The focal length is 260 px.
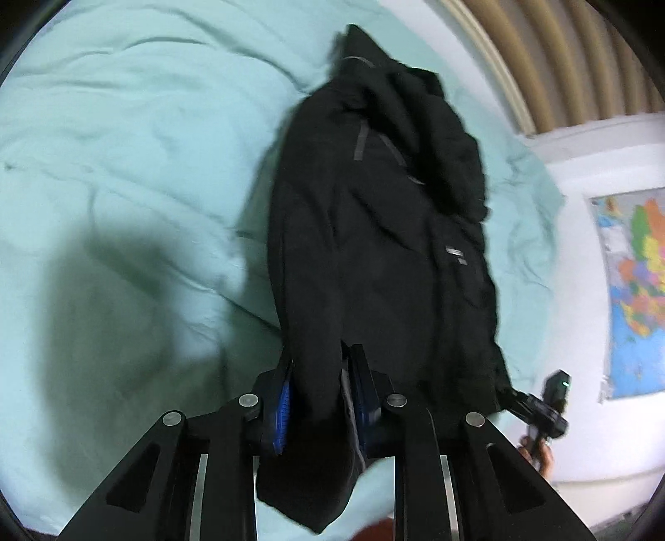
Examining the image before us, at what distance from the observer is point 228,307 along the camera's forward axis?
0.501ft

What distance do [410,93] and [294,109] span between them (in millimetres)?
189

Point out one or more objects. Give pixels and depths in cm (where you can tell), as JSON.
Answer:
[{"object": "black jacket", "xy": [374, 249], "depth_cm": 23.0}, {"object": "pale teal duvet", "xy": [125, 167], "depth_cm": 11.1}, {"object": "ribbed beige curtain", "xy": [560, 61]}, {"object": "coloured map", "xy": [636, 291]}]

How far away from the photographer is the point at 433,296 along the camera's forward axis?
0.961 ft

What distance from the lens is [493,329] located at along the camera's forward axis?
0.395 metres

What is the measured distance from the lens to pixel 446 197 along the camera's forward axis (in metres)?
0.346

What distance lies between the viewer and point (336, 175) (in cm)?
20.4

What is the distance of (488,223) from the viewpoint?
1.858 feet

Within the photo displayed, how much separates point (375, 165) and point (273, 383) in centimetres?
24.7

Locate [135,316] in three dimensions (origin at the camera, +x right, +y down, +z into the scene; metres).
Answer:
(-0.107, 0.021, 0.113)

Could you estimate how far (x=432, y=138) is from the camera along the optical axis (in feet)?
0.948

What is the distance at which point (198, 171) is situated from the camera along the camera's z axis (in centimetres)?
14.5

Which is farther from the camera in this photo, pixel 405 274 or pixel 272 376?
pixel 405 274

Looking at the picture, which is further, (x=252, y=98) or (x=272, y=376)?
(x=252, y=98)

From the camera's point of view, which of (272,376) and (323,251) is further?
(323,251)

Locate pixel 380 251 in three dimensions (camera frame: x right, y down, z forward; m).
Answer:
(0.050, -0.025, 0.237)

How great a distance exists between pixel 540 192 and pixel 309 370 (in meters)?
1.223

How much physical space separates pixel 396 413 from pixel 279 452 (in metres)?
0.037
